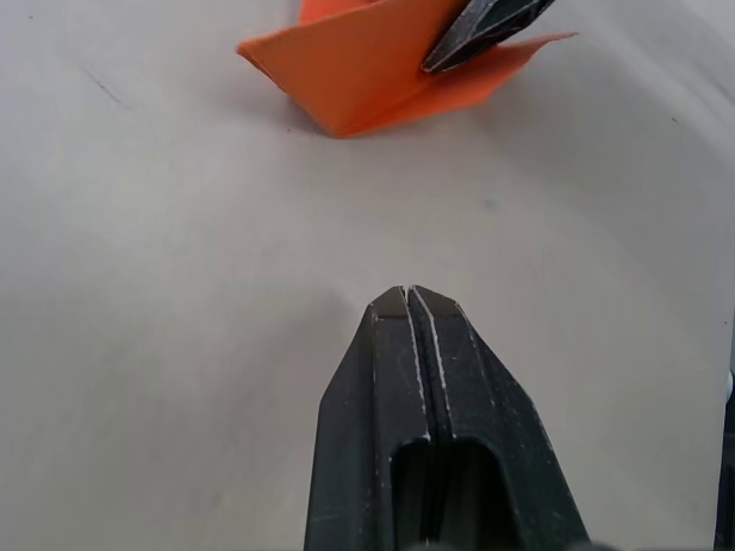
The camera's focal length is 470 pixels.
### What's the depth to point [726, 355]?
17.5 centimeters

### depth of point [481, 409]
6.0 centimeters

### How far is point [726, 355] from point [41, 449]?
21.7 centimeters

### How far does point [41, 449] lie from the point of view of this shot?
9.0 centimeters

